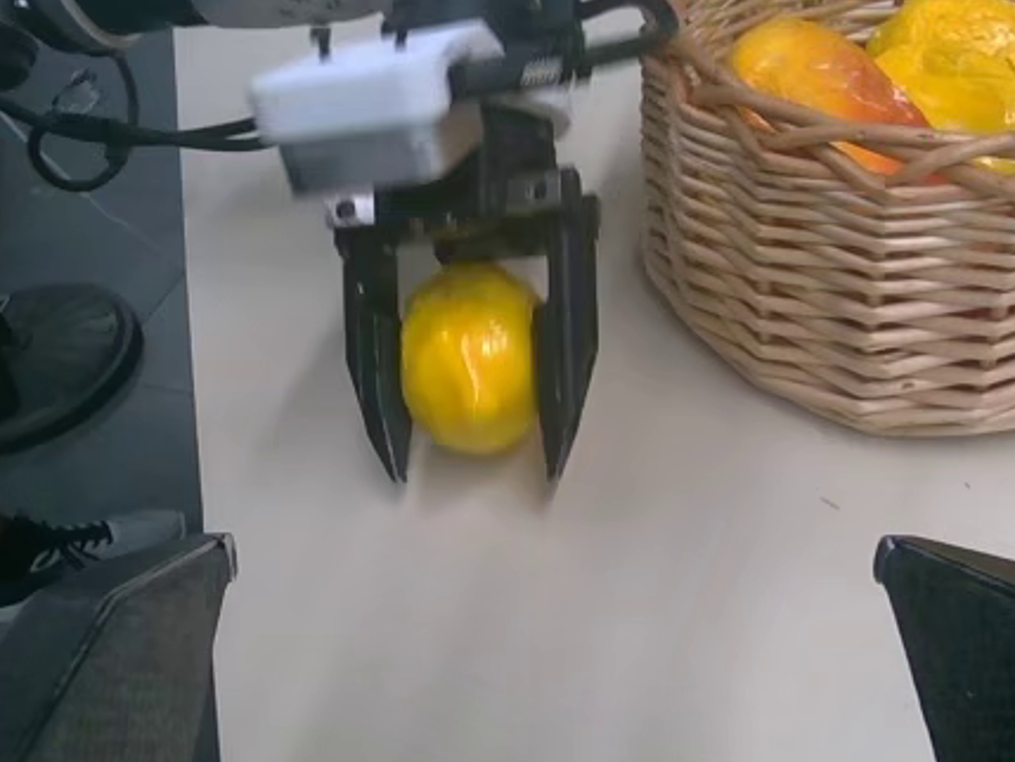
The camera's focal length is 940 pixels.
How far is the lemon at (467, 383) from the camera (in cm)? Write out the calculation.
Actual size ~ 5.9 cm
Endpoints: (466, 455), (470, 261)
Size in pixels = sqrt((470 - 466)**2 + (455 - 261)**2) = 194 px
Distance from the camera = focal length * actual size / size in pixels = 940 * 5.9 / 194 = 28.6 cm
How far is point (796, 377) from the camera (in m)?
0.297
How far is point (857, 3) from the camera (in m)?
0.374
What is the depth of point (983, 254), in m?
0.236
